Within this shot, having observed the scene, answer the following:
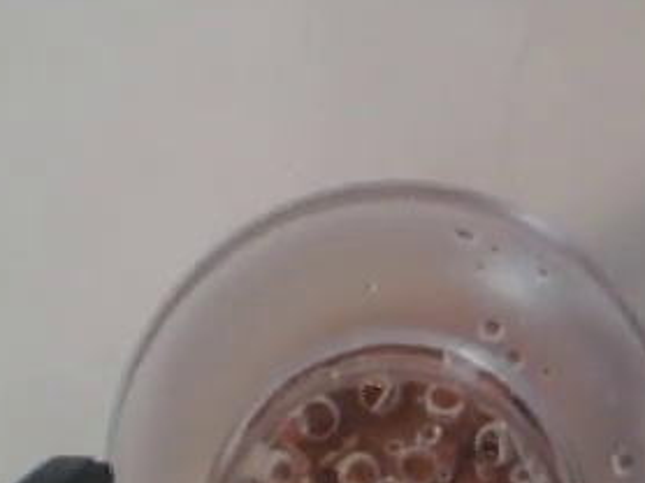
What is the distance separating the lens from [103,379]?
1.159 ft

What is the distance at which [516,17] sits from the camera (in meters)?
0.374

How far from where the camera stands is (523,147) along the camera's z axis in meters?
0.362

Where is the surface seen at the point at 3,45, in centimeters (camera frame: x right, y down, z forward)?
(-10.4, -6.5, 38.6)

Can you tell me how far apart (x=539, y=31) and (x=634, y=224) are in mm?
72

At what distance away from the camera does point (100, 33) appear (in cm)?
38.5

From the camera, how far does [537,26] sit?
1.223 ft

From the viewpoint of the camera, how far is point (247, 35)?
0.381 meters

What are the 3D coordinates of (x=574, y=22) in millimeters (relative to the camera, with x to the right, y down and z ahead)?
(83, -73, 372)

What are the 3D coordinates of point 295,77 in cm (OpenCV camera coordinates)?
(-0.9, -5.4, 37.5)

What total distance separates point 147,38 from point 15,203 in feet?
0.225

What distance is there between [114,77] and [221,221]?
62 mm

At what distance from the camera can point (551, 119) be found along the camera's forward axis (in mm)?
364

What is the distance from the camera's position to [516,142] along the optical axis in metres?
0.363

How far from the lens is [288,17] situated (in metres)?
0.381
